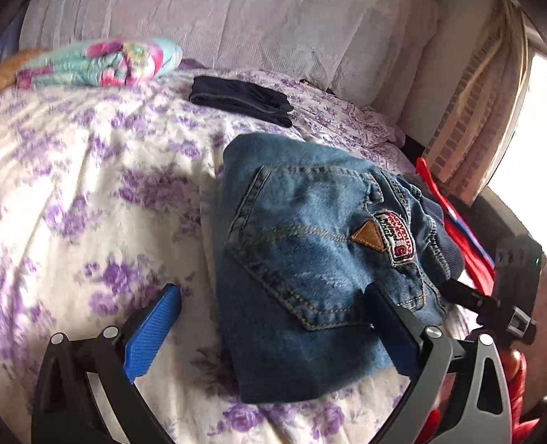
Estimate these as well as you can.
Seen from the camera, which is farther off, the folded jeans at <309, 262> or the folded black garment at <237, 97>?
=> The folded black garment
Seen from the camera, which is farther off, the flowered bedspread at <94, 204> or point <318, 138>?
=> Point <318, 138>
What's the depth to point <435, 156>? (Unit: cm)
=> 65.9 centimeters
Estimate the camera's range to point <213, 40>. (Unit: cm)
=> 58.9 centimeters
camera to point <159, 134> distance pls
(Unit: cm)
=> 23.8 centimeters
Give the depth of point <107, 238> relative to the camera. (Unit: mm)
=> 111 millimeters
